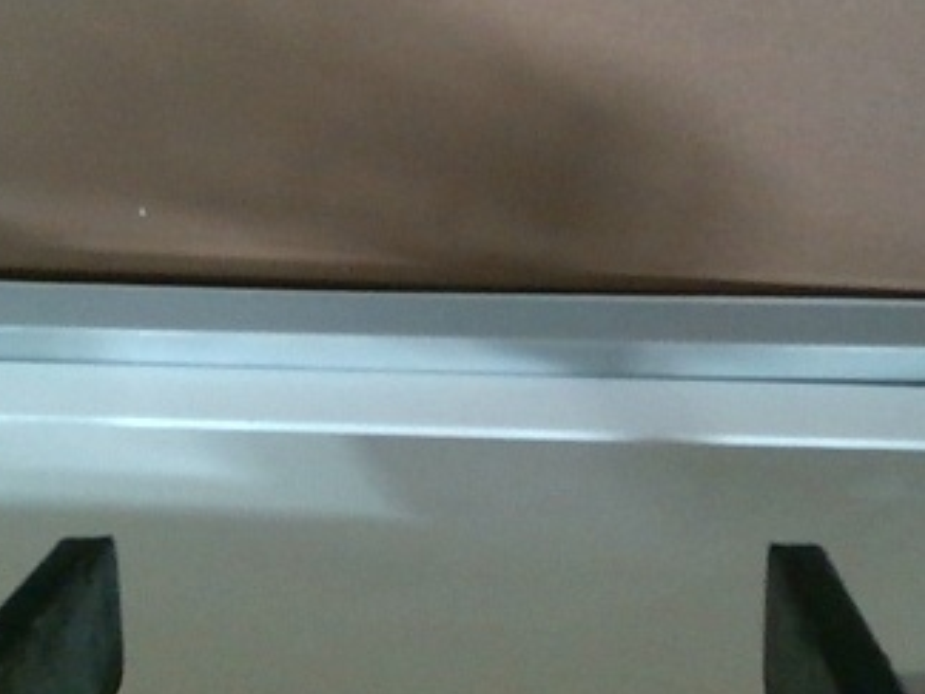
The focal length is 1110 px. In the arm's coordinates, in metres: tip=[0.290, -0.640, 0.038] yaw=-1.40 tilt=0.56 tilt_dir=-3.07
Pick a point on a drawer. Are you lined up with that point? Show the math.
Drawer: pixel (445, 422)
Spot straight below the gripper: (457, 486)
Error right in the image ≈ -0.001 m
Error up in the image ≈ 0.016 m
Image right, in the arm's axes = (cos(yaw), sin(yaw)) = (cos(-1.40), sin(-1.40)) = (0.170, -0.985)
Image up, in the arm's axes = (-sin(yaw), cos(yaw)) = (0.985, 0.170)
Move = error right · image right + error up · image up = -0.001 · (0.170, -0.985) + 0.016 · (0.985, 0.170) = (0.016, 0.004) m
New position = tip + move = (0.290, -0.640) + (0.016, 0.004) = (0.306, -0.636) m
Length of the move = √(0.016² + 0.004²) = 0.016 m
Lined up (within 0.02 m)? 0.016 < 0.02, so yes
